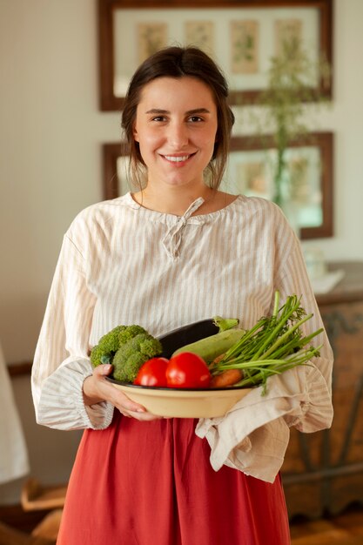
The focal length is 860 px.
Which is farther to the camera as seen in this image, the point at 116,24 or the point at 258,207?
the point at 116,24

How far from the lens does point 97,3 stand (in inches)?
124

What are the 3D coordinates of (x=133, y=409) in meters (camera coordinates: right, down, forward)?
(-0.08, 0.23, 1.46)

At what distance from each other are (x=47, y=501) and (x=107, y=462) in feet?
5.08

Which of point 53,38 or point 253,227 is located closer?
point 253,227

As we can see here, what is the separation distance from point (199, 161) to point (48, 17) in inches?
66.5

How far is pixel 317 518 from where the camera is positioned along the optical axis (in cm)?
354

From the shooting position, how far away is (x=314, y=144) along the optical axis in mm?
3652

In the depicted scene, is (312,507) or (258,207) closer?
(258,207)

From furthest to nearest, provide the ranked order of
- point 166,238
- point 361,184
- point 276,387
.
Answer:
point 361,184, point 166,238, point 276,387

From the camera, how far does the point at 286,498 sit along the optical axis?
3395mm

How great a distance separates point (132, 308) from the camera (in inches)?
65.9

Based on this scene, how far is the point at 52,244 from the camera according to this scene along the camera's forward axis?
3.24 metres

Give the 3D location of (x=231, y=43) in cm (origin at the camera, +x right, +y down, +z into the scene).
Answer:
(20, -91, 344)

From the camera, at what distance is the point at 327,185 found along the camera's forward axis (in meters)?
3.71

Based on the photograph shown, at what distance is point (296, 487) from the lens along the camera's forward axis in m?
3.38

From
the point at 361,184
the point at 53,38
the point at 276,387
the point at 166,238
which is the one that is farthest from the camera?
the point at 361,184

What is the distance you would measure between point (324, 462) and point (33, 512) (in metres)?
1.16

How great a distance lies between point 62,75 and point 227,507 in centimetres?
200

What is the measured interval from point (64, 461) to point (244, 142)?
1458 millimetres

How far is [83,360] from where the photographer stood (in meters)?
1.65

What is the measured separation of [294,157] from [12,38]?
127 cm

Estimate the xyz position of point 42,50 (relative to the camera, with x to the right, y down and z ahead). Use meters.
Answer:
(-0.50, -0.80, 3.10)
